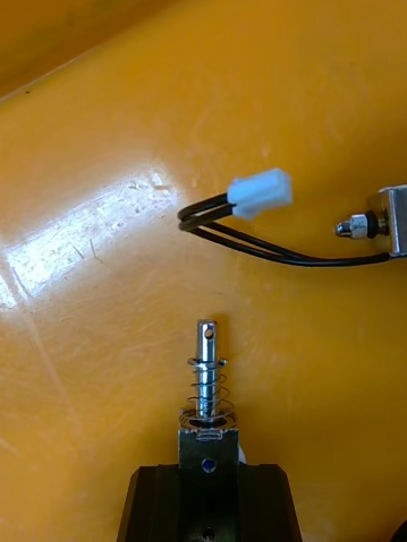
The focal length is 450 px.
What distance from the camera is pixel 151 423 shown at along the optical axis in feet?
0.372

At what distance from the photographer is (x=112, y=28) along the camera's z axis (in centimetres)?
10.6

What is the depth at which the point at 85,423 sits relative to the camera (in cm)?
11.5

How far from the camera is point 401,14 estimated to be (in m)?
0.102

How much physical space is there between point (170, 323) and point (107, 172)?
0.133 feet

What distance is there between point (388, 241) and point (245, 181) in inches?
1.71

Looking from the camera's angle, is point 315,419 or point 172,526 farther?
point 315,419

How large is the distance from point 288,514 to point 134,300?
59 millimetres

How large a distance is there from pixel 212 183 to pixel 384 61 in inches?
1.94

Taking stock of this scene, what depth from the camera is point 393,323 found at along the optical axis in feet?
0.347

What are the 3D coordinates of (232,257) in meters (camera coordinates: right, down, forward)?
(0.007, -0.003, 0.109)

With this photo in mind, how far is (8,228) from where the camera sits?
114 mm

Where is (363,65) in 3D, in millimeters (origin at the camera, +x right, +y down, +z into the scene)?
(38, -48, 103)

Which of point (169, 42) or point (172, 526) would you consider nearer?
point (172, 526)

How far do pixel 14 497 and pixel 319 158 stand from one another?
0.118 metres

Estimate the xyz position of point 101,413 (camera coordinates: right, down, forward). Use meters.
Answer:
(-0.026, 0.037, 0.115)

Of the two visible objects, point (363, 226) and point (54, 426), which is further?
point (54, 426)

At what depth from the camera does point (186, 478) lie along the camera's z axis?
102mm

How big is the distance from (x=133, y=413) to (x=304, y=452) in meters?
0.044

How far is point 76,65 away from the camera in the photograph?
0.110 metres

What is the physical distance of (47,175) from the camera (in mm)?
112
